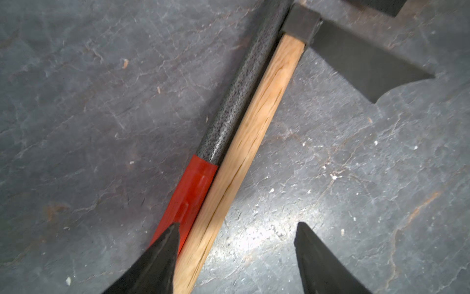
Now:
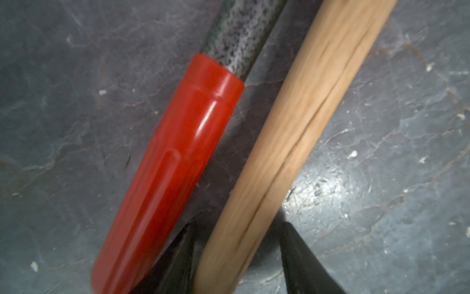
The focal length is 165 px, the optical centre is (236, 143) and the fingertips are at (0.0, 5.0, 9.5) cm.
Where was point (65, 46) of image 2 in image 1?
[113, 139]
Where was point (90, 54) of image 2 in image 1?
[127, 142]
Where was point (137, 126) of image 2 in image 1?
[150, 180]
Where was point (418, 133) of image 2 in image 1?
[304, 177]
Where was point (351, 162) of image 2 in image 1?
[271, 195]
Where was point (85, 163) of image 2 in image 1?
[116, 204]
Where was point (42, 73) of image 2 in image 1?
[98, 153]
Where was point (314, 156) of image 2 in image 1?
[251, 192]
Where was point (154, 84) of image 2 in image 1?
[162, 157]
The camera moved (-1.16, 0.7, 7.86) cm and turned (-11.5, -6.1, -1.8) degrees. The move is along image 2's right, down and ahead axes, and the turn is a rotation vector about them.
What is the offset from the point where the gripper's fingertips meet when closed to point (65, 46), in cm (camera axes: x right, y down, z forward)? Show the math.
In image 1: (113, 139)
Lens distortion: small
Without the rotation = (113, 139) rotated by (11.5, 6.1, 1.8) degrees = (136, 103)
Disparity in x = 136 - 65 = 71 px
Pixels from centre = 136 - 236 = -100 px
Depth = (focal length * move right - pixels from centre * move ahead) / disparity = (165 * (-1.16) - (-100) * 7.86) / 71 = (-191.4 - (-786)) / 71 = 594.6 / 71 = 8.4 cm
Right of the camera ≈ -8.8 cm
Down from the camera ≈ -4.6 cm
From the fingertips = (right, down, depth) - fingertips = (-8.8, -4.6, 8.4) - (0.0, 5.0, 9.5) = (-8.8, -9.6, -1.1) cm
Between the fingers? no
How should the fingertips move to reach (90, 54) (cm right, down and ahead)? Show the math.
In image 1: (127, 142)
Lens distortion: small
Without the rotation = (127, 142) rotated by (11.5, 6.1, 1.8) degrees = (149, 106)
Disparity in x = 149 - 90 = 59 px
Pixels from centre = 149 - 236 = -87 px
Depth = (focal length * move right - pixels from centre * move ahead) / disparity = (165 * (-1.16) - (-87) * 7.86) / 59 = (-191.4 - (-683.82)) / 59 = 492.42 / 59 = 8.3 cm
Right of the camera ≈ -7.4 cm
Down from the camera ≈ -4.3 cm
From the fingertips = (right, down, depth) - fingertips = (-7.4, -4.3, 8.3) - (0.0, 5.0, 9.5) = (-7.4, -9.3, -1.2) cm
Between the fingers? no
